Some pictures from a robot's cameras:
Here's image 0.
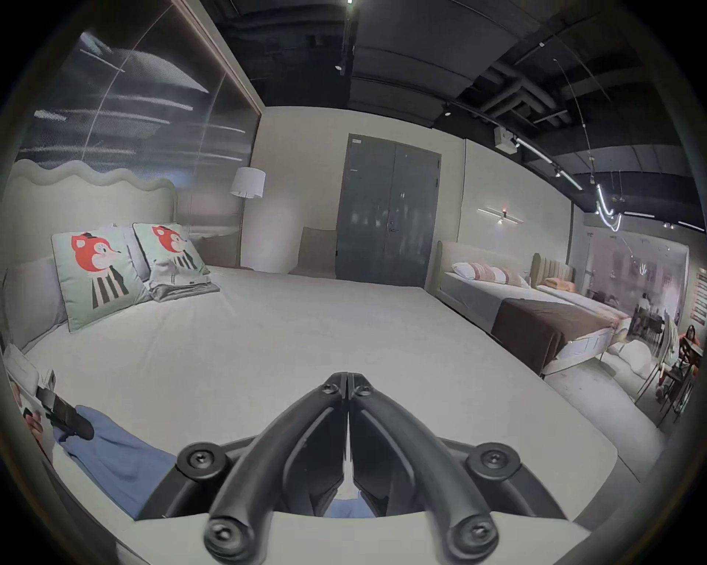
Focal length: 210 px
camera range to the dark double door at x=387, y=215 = 287 centimetres
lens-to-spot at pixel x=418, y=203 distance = 286 centimetres
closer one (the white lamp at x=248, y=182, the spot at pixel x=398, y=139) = the white lamp at x=248, y=182
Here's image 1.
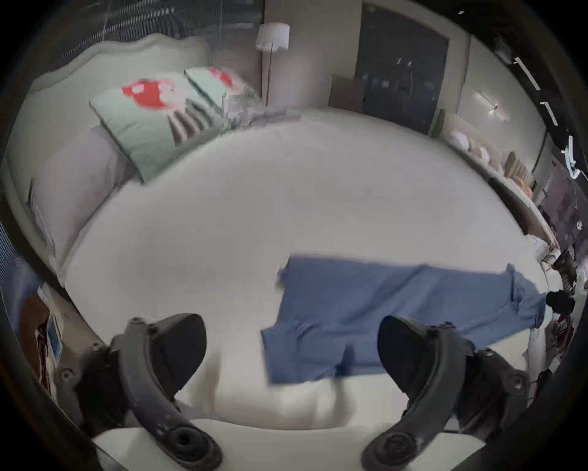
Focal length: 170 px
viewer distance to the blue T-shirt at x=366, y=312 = 16 centimetres
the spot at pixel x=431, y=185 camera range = 38 centimetres
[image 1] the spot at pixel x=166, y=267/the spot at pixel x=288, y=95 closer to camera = the spot at pixel x=166, y=267
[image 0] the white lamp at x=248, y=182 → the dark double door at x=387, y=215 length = 188 centimetres
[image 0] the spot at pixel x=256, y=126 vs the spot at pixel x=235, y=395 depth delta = 201 centimetres
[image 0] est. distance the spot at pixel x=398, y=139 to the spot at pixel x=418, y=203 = 105 centimetres
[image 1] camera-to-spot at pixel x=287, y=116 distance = 70 centimetres
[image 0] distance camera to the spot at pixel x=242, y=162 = 229 centimetres
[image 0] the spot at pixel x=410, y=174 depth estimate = 275 centimetres
